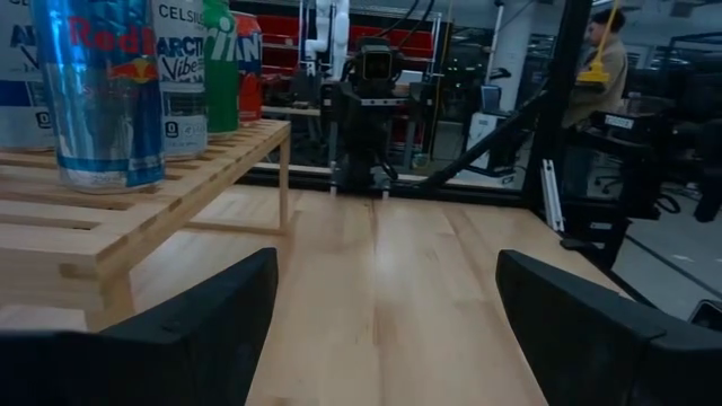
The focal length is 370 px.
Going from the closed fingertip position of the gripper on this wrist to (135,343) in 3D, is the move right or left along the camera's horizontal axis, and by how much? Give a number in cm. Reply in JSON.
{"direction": "left", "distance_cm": 3.9}

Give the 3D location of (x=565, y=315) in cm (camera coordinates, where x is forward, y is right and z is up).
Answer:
(7.9, 4.4, -2.4)

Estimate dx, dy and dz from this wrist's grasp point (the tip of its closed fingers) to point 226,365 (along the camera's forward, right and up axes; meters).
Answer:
(-0.037, -0.037, -0.013)

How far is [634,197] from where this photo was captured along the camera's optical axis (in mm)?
801

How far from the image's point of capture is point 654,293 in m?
2.289

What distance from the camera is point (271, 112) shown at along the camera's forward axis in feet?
9.200

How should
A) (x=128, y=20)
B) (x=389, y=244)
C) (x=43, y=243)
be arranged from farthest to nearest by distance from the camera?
(x=389, y=244) > (x=128, y=20) > (x=43, y=243)

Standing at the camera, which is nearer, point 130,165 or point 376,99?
point 130,165

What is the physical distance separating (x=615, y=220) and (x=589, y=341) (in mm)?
871

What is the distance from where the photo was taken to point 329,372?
12.33 inches

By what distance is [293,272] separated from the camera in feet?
1.508

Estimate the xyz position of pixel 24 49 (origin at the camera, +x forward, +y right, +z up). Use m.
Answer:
(0.241, -0.225, 0.105)

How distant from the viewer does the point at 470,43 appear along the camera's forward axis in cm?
400.8

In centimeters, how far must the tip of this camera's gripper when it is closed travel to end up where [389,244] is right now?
45.5

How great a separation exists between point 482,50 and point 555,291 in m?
4.447

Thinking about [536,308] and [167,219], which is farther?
[167,219]

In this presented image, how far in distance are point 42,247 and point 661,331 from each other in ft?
0.642

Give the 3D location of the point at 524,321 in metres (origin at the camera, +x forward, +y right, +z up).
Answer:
(0.094, 0.042, -0.030)

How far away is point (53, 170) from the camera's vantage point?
0.229 m

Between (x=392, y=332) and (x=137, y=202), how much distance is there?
0.874ft

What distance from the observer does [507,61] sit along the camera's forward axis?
387.6 centimetres

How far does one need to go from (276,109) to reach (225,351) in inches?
114.30

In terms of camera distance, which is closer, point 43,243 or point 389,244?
point 43,243

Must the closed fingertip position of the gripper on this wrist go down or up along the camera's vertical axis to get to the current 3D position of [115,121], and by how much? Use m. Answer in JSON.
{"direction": "up", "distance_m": 0.064}

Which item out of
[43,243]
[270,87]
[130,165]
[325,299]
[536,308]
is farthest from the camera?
[270,87]

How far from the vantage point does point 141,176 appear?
0.207m

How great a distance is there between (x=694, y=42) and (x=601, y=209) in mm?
4623
